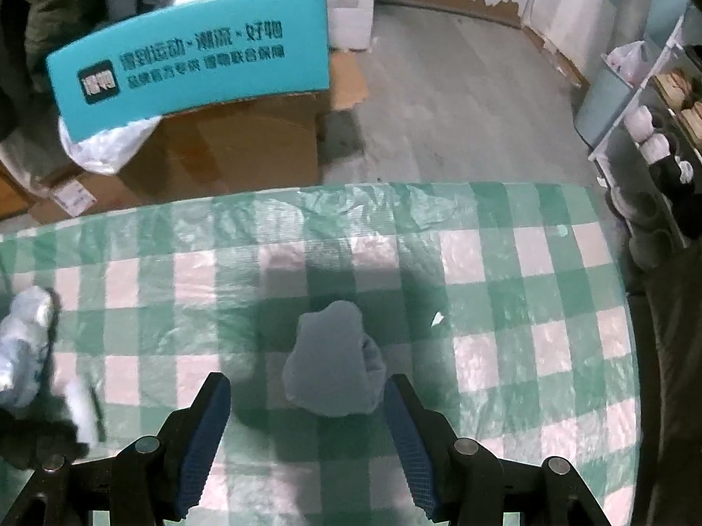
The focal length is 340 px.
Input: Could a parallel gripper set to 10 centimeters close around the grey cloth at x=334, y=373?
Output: Yep.
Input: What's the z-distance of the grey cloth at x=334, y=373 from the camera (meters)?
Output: About 0.159 meters.
